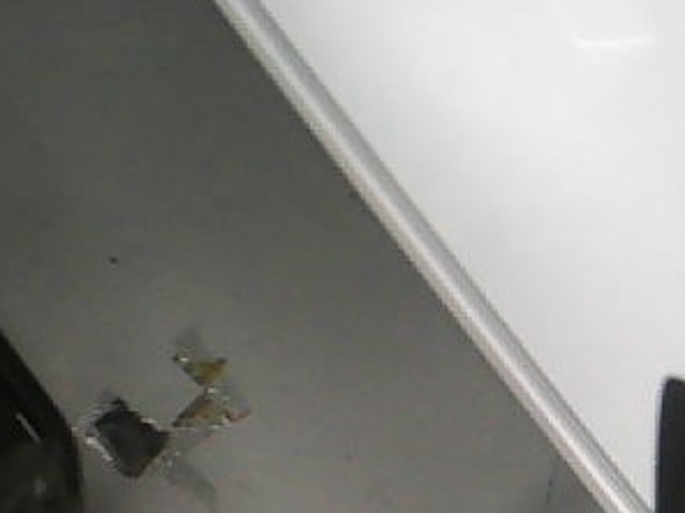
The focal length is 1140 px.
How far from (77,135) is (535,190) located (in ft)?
2.539

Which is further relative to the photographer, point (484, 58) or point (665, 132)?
point (484, 58)

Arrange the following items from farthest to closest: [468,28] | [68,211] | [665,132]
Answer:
[68,211], [468,28], [665,132]

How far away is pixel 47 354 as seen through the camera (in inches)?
42.12

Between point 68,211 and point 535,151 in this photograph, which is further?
point 68,211

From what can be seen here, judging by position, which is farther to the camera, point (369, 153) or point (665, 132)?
point (369, 153)

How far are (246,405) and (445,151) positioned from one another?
0.726 m

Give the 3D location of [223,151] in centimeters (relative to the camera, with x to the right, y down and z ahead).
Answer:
(-11.7, -10.3, 111.0)

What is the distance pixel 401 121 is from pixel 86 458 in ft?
2.441

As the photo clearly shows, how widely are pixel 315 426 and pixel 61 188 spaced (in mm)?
333

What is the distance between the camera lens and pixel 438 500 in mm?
1125

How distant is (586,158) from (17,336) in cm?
79.8

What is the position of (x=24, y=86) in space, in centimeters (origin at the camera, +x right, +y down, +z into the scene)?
(-30.3, -16.2, 108.6)

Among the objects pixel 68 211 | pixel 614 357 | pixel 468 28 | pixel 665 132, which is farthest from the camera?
pixel 68 211

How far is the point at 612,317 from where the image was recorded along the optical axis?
0.397m

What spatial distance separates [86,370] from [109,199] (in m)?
0.163

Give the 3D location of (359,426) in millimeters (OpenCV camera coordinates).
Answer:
(17, 165, 1116)

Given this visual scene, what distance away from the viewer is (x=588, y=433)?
1.417 ft

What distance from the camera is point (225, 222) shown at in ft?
3.629

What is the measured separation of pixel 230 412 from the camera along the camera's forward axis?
1.096m

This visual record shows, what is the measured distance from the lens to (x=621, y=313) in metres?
0.394

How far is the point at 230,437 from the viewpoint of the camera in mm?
1094

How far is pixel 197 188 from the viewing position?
1104 mm
